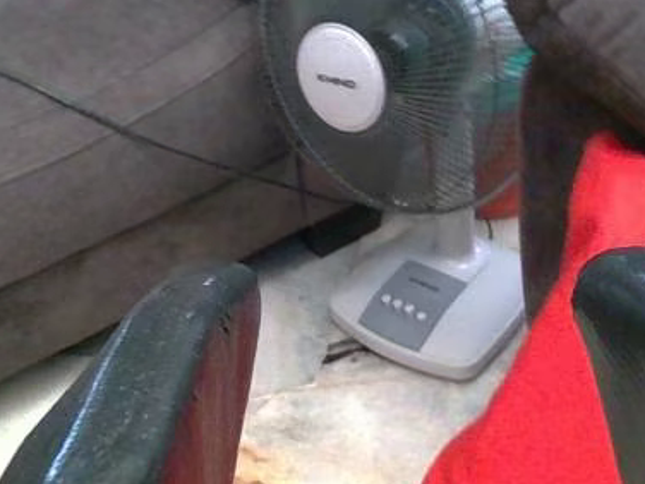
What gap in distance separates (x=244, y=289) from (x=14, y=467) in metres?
0.04

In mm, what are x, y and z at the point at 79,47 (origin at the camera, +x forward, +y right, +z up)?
(738, -252, 203)

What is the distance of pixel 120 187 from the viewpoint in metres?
0.77

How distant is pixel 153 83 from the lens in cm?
74.8

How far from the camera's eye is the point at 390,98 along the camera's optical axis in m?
0.62

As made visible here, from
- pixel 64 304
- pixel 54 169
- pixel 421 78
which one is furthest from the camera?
pixel 64 304

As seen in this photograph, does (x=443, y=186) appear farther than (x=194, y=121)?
No

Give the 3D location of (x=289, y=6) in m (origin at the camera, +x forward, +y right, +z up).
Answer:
(0.670, -0.032, 0.227)

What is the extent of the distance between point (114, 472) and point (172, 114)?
735mm

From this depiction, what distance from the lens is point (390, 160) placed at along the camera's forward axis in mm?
674

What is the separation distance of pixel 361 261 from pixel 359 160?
0.37 metres

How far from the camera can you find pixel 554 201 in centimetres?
52.1

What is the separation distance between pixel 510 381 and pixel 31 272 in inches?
22.46

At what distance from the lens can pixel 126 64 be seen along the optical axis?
0.74 m

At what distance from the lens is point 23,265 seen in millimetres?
758

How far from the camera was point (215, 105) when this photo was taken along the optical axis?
78.3 cm

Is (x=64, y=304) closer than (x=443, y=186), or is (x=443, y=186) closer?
(x=443, y=186)

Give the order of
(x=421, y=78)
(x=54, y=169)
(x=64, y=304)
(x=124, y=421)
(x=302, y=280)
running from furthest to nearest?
(x=302, y=280), (x=64, y=304), (x=54, y=169), (x=421, y=78), (x=124, y=421)

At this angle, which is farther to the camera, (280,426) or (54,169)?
(280,426)

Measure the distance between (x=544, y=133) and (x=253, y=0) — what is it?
1.425ft

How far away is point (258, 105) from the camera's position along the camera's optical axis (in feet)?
2.66

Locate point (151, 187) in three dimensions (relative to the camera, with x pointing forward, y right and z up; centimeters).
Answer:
(79.2, -19.1, 6.1)

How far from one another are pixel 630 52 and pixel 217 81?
49.8 cm
